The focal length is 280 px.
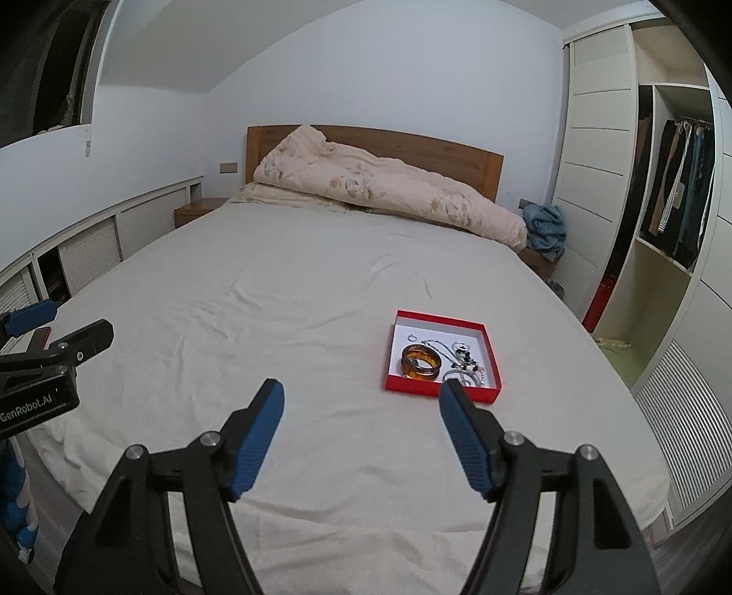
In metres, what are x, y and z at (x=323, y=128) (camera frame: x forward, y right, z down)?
(1.644, -0.267, -1.244)

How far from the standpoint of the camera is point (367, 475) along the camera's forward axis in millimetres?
320

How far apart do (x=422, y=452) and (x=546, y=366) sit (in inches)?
15.74

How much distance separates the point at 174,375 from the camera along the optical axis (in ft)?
1.339

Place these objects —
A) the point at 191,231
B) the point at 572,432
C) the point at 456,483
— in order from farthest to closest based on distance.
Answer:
the point at 191,231
the point at 572,432
the point at 456,483

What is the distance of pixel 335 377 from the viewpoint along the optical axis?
1.543 feet

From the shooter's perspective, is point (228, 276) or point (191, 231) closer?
point (228, 276)

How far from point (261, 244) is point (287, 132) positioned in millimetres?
1245

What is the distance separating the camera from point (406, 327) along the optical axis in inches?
24.43

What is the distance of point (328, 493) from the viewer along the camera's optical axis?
292 millimetres

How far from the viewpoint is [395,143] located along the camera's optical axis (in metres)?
1.661

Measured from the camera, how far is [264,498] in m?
0.269

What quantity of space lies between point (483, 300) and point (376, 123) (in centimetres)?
152.0

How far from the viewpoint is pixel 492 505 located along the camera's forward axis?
279 mm

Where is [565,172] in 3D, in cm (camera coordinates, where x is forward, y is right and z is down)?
(146.8, 148.2, -98.7)

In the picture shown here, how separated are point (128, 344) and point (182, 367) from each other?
6.86 inches

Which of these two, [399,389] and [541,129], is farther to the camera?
[541,129]

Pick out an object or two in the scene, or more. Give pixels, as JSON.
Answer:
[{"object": "amber bangle", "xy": [420, 362]}, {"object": "shallow red box", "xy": [435, 389]}]
